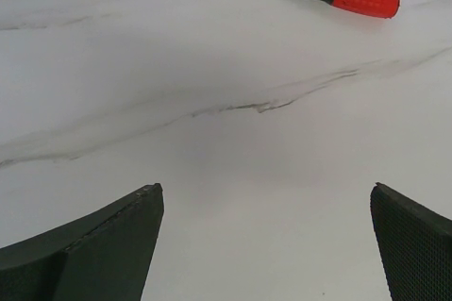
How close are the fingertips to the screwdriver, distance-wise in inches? 9.0
